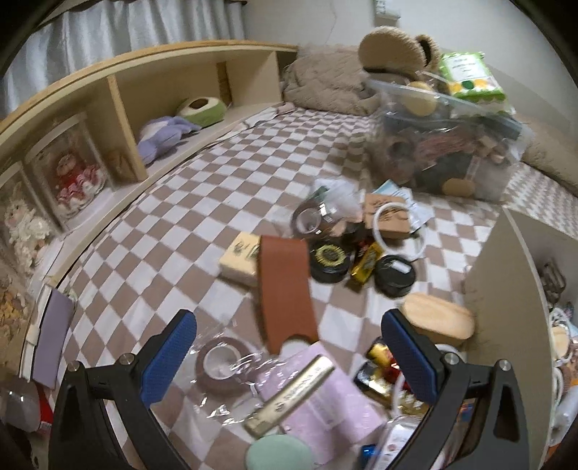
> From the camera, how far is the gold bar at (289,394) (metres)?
The gold bar at (289,394) sits about 0.139 metres away.
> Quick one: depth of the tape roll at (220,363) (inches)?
Roughly 5.7 inches from the viewpoint.
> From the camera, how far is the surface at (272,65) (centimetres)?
68.1 centimetres, roughly.
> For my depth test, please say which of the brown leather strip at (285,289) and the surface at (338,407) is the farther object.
The brown leather strip at (285,289), I'd say.
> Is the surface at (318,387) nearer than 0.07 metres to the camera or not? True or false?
false
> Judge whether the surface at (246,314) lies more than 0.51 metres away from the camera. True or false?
false
